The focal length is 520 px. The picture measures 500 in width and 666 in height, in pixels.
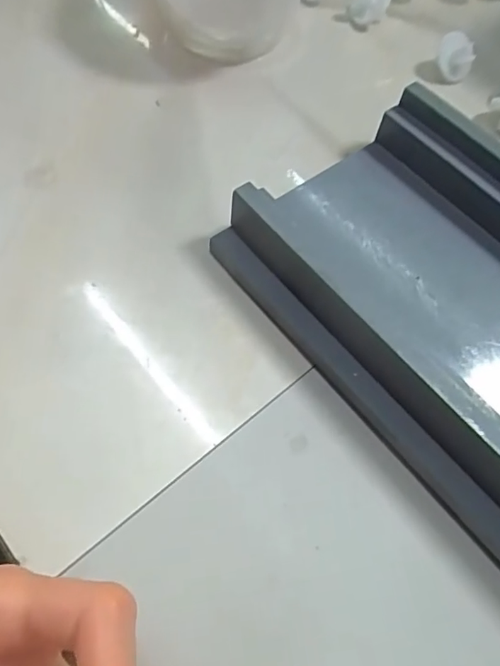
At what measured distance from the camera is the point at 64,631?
145 mm

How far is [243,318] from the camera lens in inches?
9.52

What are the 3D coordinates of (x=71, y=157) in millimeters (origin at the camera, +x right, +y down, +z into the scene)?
(-95, -94, 275)

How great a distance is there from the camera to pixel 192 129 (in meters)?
0.30

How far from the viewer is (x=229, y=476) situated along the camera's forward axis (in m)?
0.21

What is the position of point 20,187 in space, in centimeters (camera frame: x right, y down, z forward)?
(-12.0, -7.6, 26.9)

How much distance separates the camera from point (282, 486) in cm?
21.0

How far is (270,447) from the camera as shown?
8.50 inches

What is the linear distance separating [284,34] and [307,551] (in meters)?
0.29

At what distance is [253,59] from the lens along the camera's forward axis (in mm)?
320

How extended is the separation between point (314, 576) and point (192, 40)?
29.9 centimetres

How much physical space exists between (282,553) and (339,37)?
331mm

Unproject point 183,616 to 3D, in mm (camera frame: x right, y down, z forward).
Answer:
(-25, 104, 190)

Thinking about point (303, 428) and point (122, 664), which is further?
point (303, 428)

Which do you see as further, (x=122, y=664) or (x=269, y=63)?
(x=269, y=63)

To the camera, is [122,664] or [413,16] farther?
[413,16]

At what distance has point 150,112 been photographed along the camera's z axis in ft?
0.98

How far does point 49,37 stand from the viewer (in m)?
0.33

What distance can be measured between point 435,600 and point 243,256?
0.535 ft

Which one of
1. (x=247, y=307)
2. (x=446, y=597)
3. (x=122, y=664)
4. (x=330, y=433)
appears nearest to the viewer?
(x=122, y=664)

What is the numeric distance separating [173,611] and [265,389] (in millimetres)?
93

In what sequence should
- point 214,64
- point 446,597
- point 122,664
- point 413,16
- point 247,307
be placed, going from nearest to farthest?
1. point 122,664
2. point 446,597
3. point 247,307
4. point 214,64
5. point 413,16

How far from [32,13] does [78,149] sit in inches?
4.99
